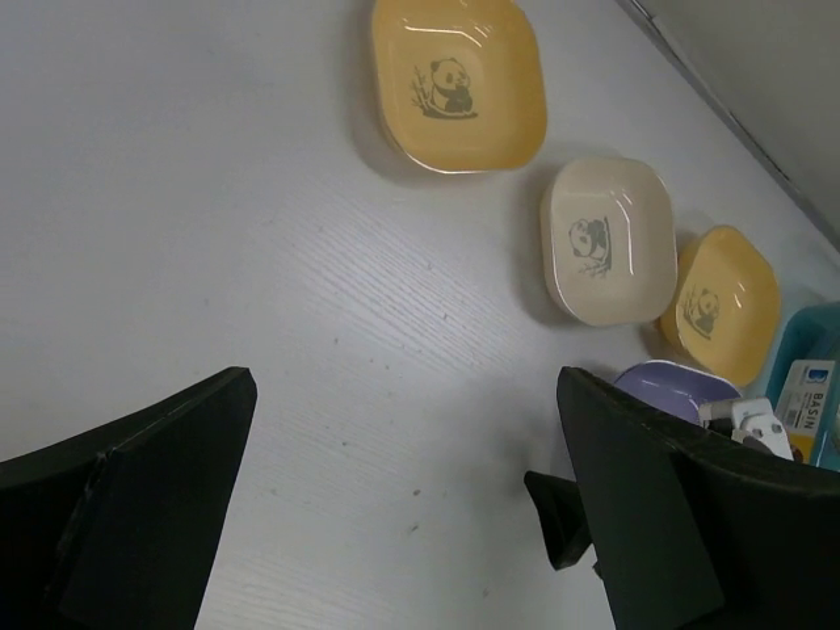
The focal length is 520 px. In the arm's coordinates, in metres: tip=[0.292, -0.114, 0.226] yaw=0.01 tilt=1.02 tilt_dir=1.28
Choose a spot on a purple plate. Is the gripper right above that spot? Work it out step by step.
Purple plate: at (672, 387)
Where the gripper would land: (277, 364)
Error right in the image ≈ 0.372 m
Error up in the image ≈ -0.029 m
Image right, in the arm's axes = (cos(yaw), sin(yaw)) = (cos(0.01), sin(0.01)) = (1.000, 0.010)
Image up, in the arm's axes = (-sin(yaw), cos(yaw)) = (-0.010, 1.000)
Move = error right · image right + error up · image up = 0.372 · (1.000, 0.010) + (-0.029) · (-0.010, 1.000) = (0.372, -0.025) m
Goal = tip + move = (0.292, -0.114) + (0.372, -0.025) = (0.664, -0.139) m
Length of the move = √(0.372² + (-0.025)²) = 0.373 m
Lined up (within 0.02 m)? 0.373 ≥ 0.02, so no
